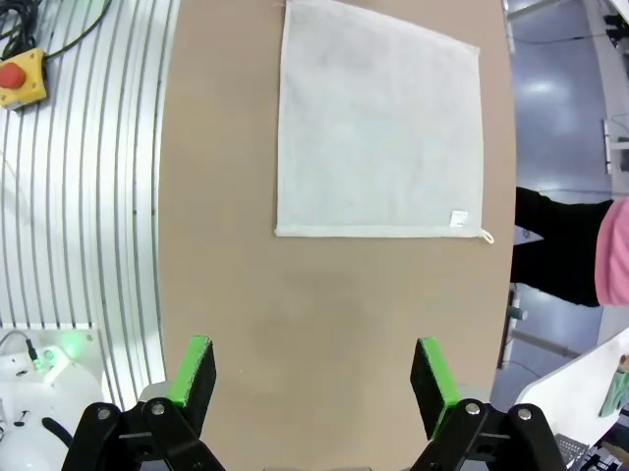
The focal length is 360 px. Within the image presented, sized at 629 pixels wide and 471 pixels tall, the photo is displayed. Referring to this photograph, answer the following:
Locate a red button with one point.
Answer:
(20, 78)

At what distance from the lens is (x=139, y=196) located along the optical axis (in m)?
0.493

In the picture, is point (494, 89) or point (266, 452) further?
point (494, 89)

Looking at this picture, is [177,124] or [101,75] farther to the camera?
[101,75]

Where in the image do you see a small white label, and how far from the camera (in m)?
(458,218), 0.541 m

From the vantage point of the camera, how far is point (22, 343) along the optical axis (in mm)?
400

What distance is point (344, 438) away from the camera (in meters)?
0.510

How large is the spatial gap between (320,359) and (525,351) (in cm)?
197.8

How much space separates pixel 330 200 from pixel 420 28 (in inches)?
12.93

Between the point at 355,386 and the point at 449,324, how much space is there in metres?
0.191

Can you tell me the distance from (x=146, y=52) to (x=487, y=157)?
59.7 centimetres

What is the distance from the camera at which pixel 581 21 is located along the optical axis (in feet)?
6.922

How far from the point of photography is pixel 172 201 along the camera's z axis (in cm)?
38.7

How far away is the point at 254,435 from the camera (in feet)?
1.486

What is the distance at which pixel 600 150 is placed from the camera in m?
2.280

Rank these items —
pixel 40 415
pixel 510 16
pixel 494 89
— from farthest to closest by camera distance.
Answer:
pixel 510 16
pixel 494 89
pixel 40 415

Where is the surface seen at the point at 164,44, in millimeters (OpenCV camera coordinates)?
(-244, -319, 475)

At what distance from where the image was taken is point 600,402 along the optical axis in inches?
38.39

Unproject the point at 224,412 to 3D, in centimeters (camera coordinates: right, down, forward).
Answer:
(-12.4, 23.1, 43.4)
